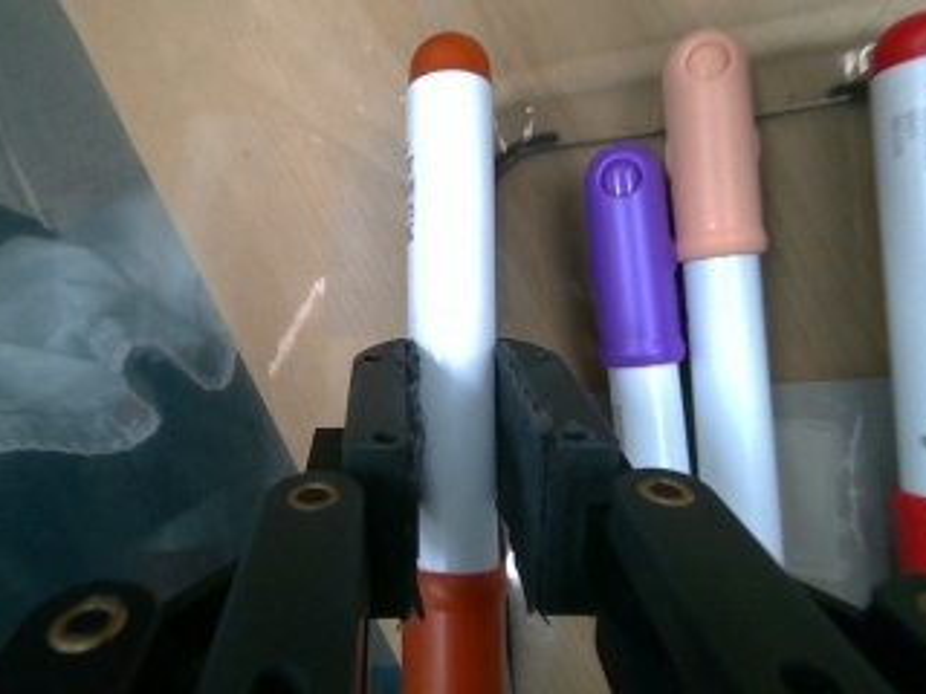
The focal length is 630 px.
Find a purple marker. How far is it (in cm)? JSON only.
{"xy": [643, 351], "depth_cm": 12.9}
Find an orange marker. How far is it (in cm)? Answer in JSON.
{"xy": [449, 640], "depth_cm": 9.7}
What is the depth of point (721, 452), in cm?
12.7
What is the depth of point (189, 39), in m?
0.186
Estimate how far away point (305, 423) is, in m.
0.178
